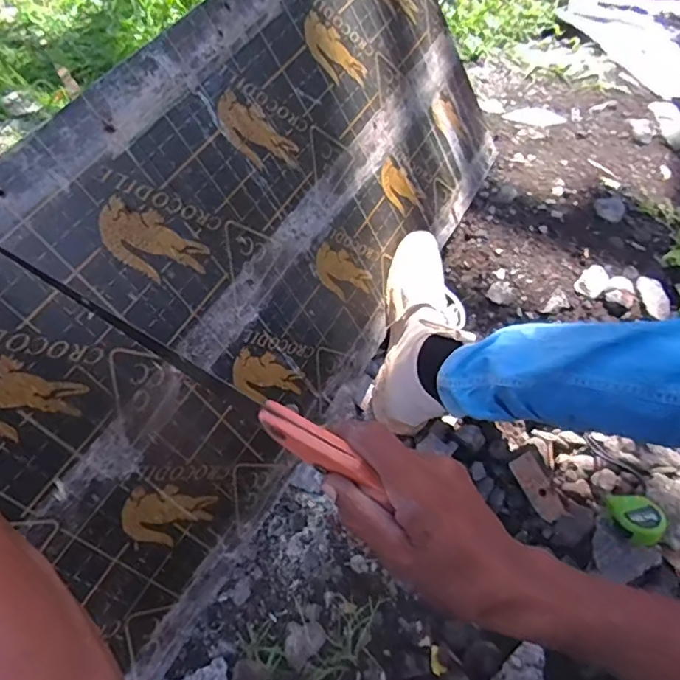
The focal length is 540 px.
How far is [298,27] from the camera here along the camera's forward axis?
0.605m

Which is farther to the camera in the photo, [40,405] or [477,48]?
[477,48]

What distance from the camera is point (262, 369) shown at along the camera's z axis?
0.593 meters

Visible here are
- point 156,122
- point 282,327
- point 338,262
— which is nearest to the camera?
point 156,122

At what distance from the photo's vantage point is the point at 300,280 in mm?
626

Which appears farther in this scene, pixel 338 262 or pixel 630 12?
pixel 630 12

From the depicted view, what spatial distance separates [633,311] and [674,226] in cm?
23.4

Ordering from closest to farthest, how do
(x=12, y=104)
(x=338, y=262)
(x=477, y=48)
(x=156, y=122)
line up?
(x=156, y=122)
(x=338, y=262)
(x=12, y=104)
(x=477, y=48)

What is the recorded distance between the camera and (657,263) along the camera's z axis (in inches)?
33.00

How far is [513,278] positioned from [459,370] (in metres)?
0.263

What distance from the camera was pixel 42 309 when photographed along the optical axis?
16.35 inches

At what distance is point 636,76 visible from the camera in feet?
4.017

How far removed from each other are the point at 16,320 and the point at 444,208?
630 millimetres

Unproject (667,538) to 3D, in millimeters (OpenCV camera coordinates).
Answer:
(398, 240, 652)

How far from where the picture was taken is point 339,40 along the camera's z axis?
2.142ft

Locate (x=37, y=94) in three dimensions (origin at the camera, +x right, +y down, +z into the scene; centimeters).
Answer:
(-66.5, -54.0, 117.9)

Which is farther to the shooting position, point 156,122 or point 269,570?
point 269,570

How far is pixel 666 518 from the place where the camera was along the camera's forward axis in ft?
2.112

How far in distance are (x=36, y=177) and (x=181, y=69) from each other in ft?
0.575

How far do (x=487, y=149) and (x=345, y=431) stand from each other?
787 mm

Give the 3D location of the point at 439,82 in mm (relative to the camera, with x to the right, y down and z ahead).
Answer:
(153, -393, 821)

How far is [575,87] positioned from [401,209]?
2.369 feet

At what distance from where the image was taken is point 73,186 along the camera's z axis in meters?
0.426
